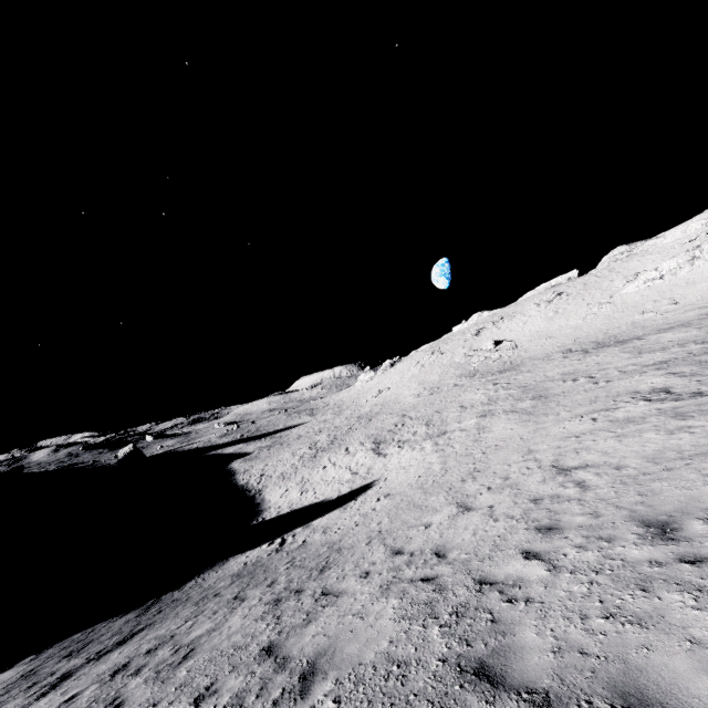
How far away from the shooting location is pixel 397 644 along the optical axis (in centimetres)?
501

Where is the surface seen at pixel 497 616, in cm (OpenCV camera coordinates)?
(198, 363, 489)

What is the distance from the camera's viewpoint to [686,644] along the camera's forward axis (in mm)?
3375

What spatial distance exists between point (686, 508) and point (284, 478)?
3138cm

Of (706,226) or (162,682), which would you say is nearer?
(162,682)

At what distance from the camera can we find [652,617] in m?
3.86

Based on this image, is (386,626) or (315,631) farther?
(315,631)

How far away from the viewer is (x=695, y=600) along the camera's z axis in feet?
12.7

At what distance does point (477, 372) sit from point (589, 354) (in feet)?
53.7

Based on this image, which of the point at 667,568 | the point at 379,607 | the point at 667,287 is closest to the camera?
the point at 667,568

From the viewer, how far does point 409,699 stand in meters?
3.88

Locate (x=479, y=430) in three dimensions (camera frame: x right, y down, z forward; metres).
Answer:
(8.07, 4.94, 22.75)

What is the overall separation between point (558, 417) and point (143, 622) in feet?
63.4

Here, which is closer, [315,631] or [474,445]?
[315,631]

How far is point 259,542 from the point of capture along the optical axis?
759 inches

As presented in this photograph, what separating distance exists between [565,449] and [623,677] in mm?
10622

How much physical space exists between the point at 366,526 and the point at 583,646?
37.3 feet

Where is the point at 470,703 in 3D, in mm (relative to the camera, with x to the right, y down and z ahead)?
(1176, 3516, 3566)

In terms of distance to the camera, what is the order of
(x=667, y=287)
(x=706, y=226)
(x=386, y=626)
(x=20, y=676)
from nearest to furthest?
(x=386, y=626) < (x=20, y=676) < (x=667, y=287) < (x=706, y=226)

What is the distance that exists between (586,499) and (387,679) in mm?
6066

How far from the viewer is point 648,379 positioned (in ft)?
56.8

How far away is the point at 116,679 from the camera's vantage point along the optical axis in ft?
24.5

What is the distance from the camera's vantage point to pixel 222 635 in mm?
7973
